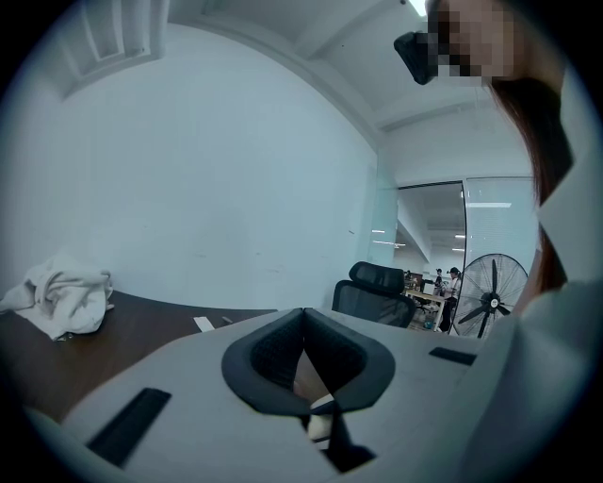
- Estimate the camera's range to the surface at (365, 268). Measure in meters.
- 1.01 metres
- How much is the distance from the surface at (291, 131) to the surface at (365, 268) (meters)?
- 1.15 metres
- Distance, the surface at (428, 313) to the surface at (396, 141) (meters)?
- 5.47 metres
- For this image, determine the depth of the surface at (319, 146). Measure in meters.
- 1.05 metres
